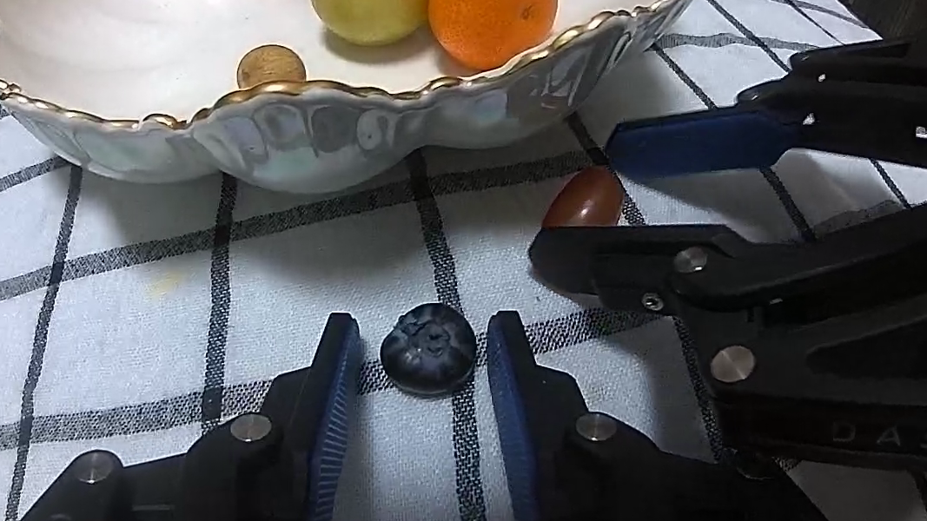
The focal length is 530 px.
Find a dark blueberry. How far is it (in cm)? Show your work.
Position in the image: (427, 352)
Opposite edges: (392, 379), (467, 323)
Apparent size = sqrt((467 - 392)^2 + (379 - 323)^2) = 94 px
Physical size: about 2.1 cm
Depth = focal length * physical size / apparent size = 530 * 2.1 / 94 = 11.8 cm
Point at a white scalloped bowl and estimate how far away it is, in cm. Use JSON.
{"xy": [118, 39], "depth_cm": 20.0}
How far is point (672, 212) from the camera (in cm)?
15.1
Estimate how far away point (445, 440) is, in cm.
11.1
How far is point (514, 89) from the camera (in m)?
0.106
